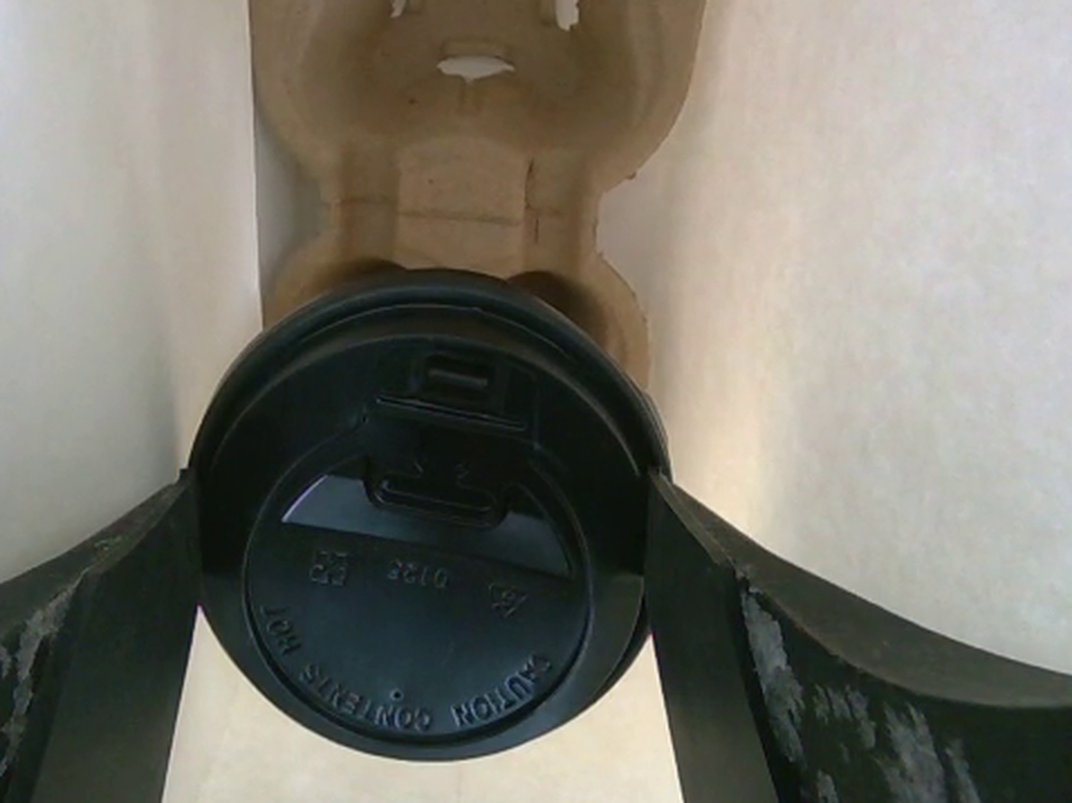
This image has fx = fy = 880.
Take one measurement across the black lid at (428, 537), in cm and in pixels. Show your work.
Physical size ≈ 8.7 cm
Endpoints: (428, 272), (428, 757)
Size in pixels = 757 - 272 = 485 px
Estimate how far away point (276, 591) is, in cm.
15.0
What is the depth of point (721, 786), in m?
0.10
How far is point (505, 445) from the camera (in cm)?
14.1
